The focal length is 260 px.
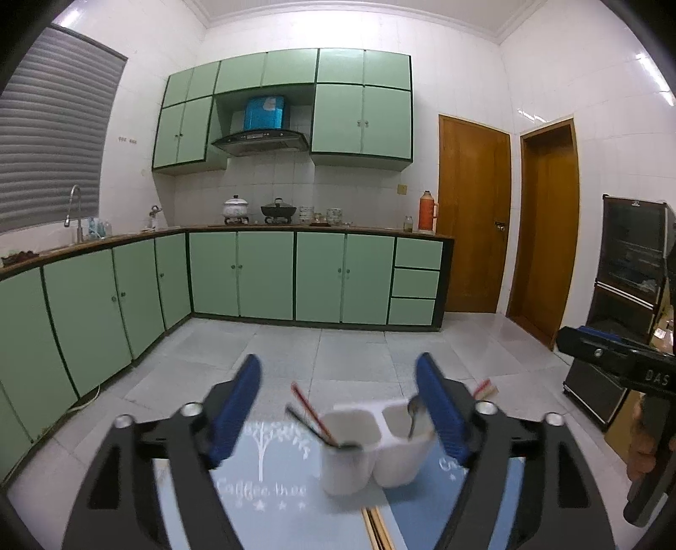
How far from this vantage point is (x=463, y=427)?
0.248 ft

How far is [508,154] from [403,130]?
4.590 ft

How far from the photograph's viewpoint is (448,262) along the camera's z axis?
1.856 meters

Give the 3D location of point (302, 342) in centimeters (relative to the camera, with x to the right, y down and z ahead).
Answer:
(-24.5, 38.1, 178.5)

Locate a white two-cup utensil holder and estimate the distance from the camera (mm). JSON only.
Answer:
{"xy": [372, 449], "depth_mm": 242}

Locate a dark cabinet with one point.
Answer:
(625,305)

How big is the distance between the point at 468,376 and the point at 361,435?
1.405m

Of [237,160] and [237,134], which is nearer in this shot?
[237,134]

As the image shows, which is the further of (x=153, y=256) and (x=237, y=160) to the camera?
(x=237, y=160)

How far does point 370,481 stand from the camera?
300mm

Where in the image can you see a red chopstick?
(311, 408)

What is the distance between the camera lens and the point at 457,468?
12.13 inches

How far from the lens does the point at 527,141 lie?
6.047 feet

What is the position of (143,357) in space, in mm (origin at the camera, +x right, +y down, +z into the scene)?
(-1283, 460, 1309)

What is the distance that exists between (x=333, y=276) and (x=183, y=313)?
4.204ft

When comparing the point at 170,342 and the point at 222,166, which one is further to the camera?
the point at 222,166

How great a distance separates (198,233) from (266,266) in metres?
0.648

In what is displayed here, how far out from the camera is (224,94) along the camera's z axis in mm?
1613

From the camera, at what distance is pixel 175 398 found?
3.407ft

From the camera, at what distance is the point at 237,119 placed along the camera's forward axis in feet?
6.714

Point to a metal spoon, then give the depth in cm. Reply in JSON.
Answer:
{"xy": [413, 413], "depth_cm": 30.8}
